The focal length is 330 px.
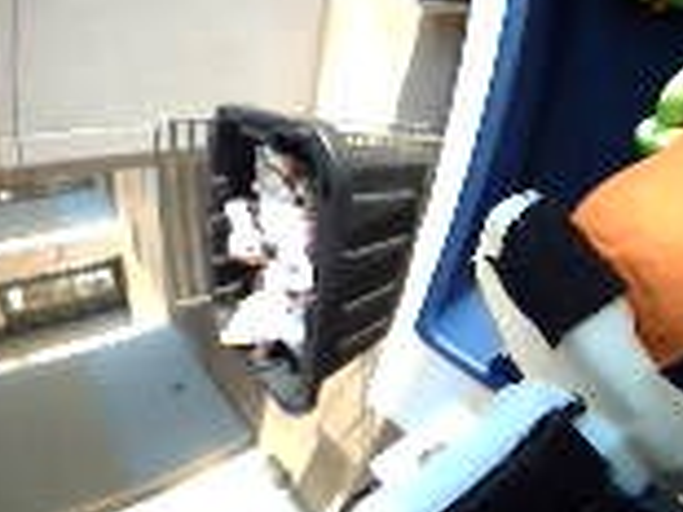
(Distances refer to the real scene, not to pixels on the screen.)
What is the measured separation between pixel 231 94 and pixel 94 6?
22.79 inches

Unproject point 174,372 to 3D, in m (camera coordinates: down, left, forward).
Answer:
(1.392, 1.870, 3.516)

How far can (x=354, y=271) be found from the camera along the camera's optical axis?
565mm

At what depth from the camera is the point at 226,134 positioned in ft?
2.10

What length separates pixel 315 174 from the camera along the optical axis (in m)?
0.49

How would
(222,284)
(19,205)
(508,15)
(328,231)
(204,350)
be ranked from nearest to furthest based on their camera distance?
1. (508,15)
2. (328,231)
3. (222,284)
4. (204,350)
5. (19,205)

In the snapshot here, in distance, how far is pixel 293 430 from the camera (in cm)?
245.5

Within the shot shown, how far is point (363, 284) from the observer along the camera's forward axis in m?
0.60

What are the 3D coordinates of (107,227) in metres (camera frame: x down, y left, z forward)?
(-0.350, 3.787, 4.696)

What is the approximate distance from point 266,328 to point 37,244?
5.26m

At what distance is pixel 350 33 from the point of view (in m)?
1.19

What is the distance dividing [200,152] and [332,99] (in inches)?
24.36

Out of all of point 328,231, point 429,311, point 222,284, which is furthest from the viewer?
point 222,284

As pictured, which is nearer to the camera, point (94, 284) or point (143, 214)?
point (143, 214)

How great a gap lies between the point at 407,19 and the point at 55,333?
500.4cm

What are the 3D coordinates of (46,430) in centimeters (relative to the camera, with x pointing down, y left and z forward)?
(184.0, 276.2, 233.8)

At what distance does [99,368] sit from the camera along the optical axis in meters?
3.22

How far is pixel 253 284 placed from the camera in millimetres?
847

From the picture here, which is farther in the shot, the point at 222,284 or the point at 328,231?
the point at 222,284

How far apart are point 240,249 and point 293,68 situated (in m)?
0.96

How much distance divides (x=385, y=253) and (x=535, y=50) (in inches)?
17.92

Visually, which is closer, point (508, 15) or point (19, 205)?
point (508, 15)

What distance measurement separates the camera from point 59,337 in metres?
3.41
